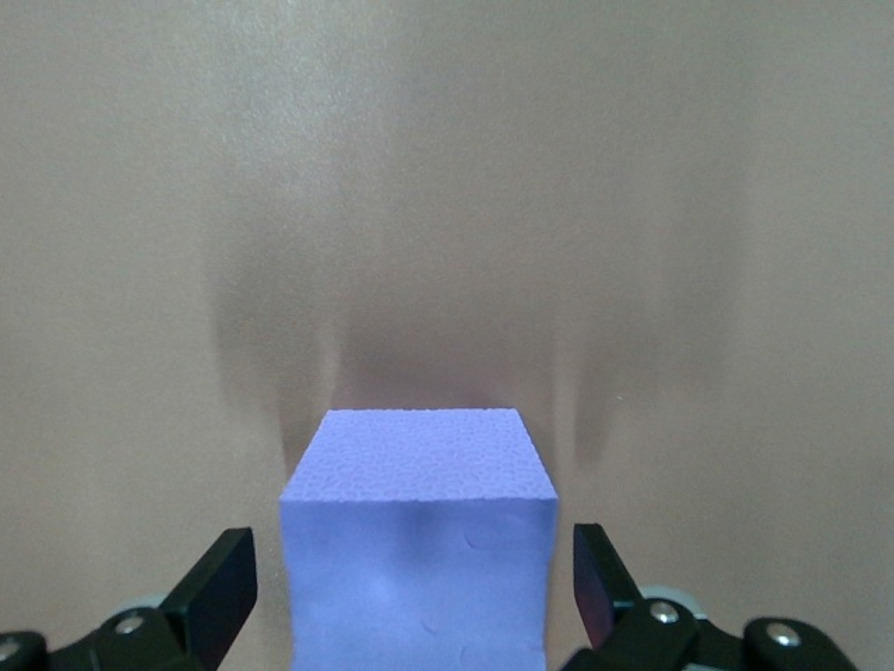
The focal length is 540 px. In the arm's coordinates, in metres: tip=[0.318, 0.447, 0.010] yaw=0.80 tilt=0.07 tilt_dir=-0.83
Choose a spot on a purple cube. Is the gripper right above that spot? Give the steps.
Purple cube: at (416, 538)
Going straight down, the gripper lands at: (414, 534)
Offset right in the picture ≈ 0.004 m
Offset up in the picture ≈ 0.025 m
Picture right, in the arm's axes = (cos(yaw), sin(yaw)) = (cos(0.80), sin(0.80)) = (0.697, 0.717)
Picture up, in the arm's axes = (-sin(yaw), cos(yaw)) = (-0.717, 0.697)
Move = offset right × picture right + offset up × picture up = 0.004 × (0.697, 0.717) + 0.025 × (-0.717, 0.697) = (-0.015, 0.020) m
Target = tip + move = (0.318, 0.447) + (-0.015, 0.020) = (0.303, 0.467) m
Distance to move = √((-0.015)² + 0.020²) = 0.025 m
Lined up (within 0.02 m)? 0.025 ≥ 0.02, so no
